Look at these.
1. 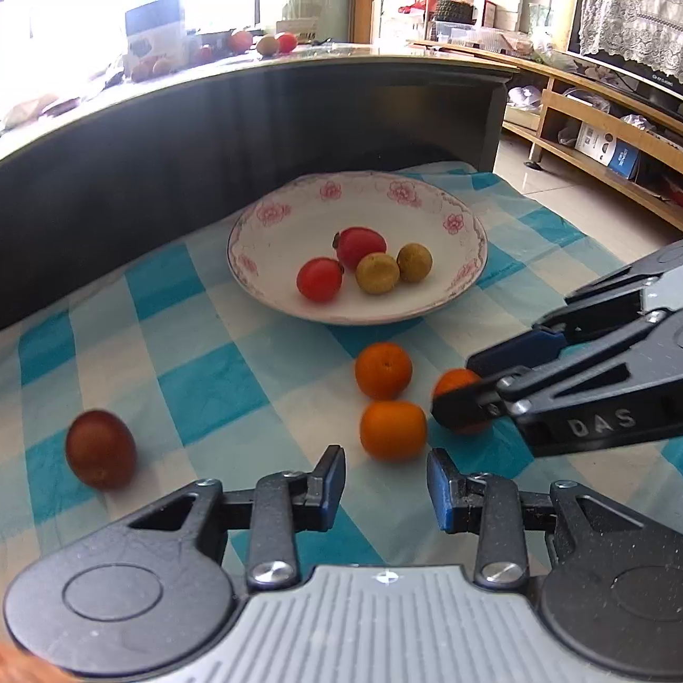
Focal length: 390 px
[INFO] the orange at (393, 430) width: 0.031m
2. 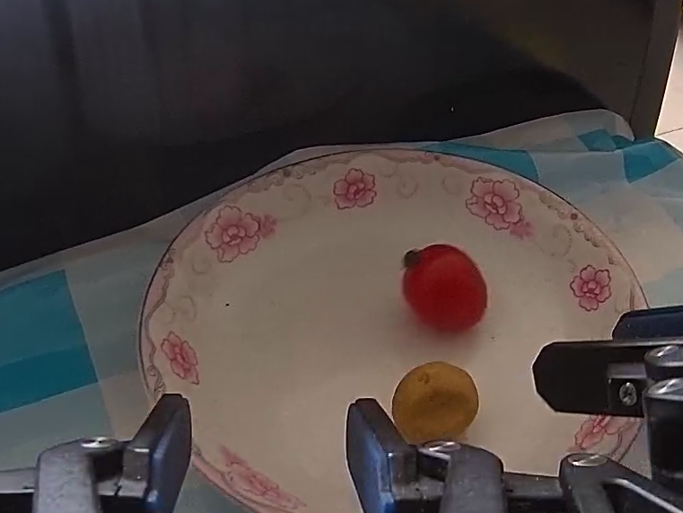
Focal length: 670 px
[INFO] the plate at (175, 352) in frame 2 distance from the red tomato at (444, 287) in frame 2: 0.096m
